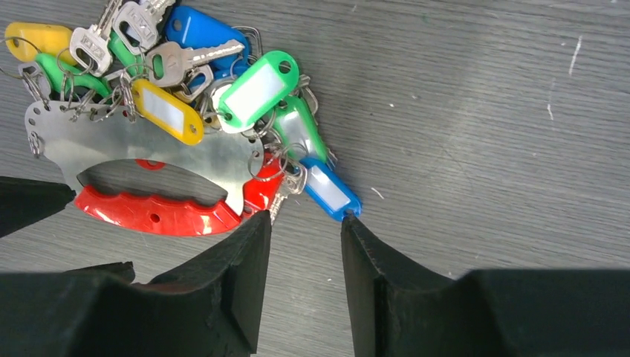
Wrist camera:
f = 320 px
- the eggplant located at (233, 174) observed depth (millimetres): eggplant not found
- can see the keys: yep
